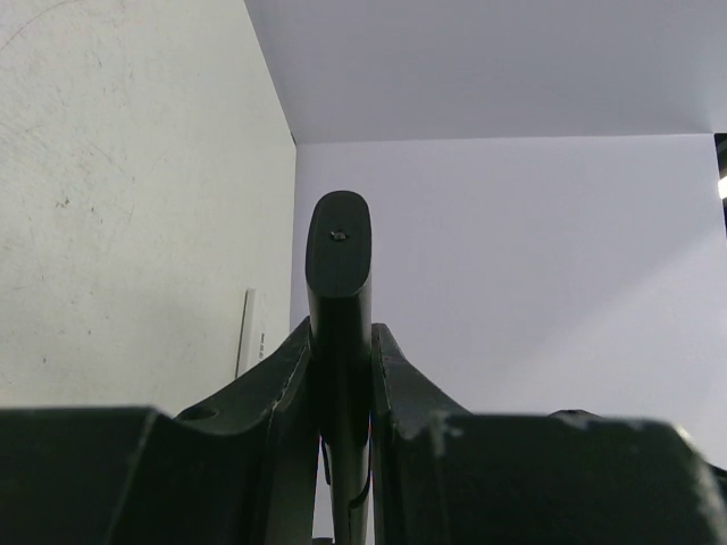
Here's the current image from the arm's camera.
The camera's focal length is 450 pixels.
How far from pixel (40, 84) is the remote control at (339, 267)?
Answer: 10.1 inches
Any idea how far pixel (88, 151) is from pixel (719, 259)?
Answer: 43.8 inches
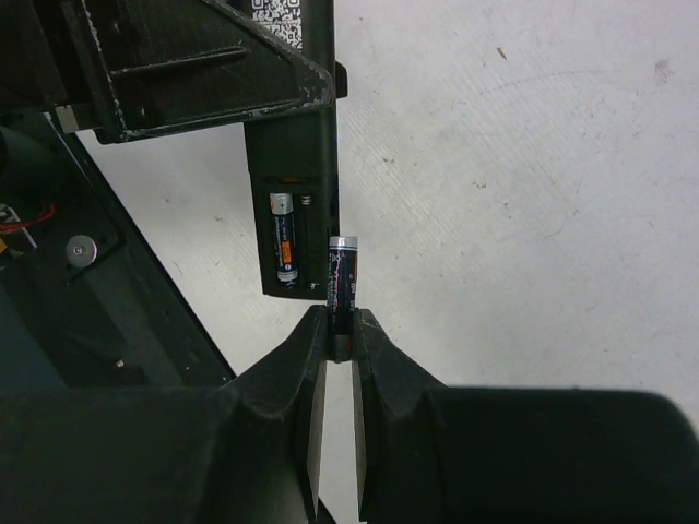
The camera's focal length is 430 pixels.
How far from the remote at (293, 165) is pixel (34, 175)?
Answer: 11.8 inches
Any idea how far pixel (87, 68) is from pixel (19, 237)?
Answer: 12.6 inches
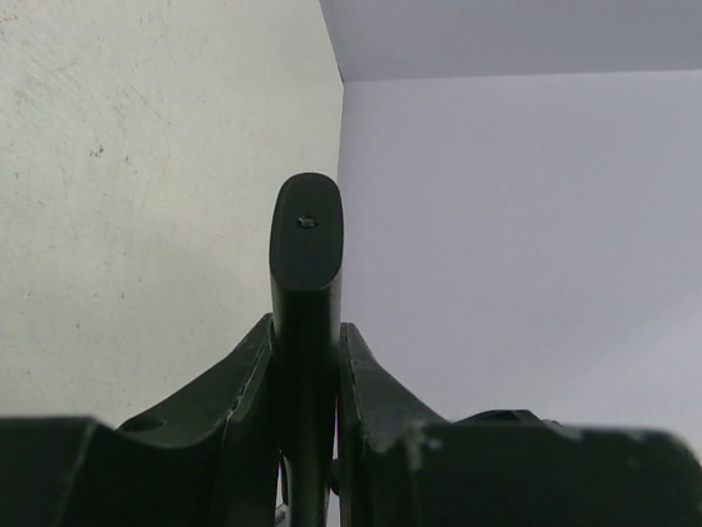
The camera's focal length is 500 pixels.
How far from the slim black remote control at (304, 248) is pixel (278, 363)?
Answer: 1.1 inches
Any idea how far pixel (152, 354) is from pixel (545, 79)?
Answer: 34.9 inches
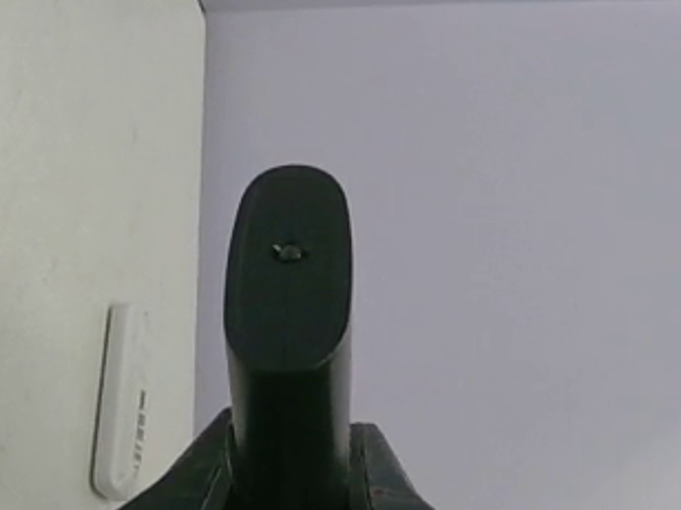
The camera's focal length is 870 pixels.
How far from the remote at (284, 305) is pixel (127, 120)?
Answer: 23.7 inches
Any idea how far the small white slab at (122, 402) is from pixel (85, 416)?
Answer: 1.2 inches
